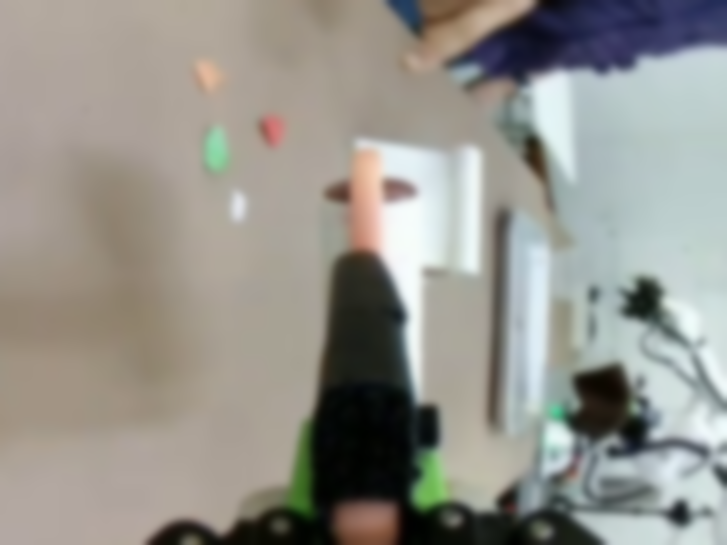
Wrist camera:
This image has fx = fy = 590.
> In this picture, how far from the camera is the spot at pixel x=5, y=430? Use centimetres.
21.5
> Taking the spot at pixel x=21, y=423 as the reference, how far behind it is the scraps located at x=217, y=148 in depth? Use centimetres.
11.5
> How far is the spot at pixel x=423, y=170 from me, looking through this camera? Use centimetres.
49.7
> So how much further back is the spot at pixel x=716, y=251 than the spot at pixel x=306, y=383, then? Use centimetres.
293.5
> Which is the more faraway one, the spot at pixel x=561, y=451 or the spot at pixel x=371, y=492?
spot at pixel x=561, y=451
